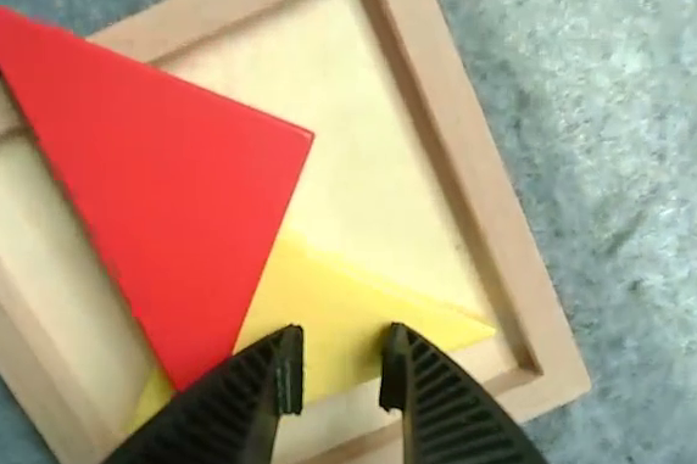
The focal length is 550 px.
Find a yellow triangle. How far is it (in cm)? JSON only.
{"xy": [344, 306], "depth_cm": 12.5}
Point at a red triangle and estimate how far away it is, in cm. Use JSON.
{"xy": [178, 177], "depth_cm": 10.8}
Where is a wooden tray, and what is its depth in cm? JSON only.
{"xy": [330, 38], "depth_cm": 11.8}
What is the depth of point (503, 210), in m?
0.125
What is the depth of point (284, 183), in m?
0.109
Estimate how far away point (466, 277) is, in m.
0.133
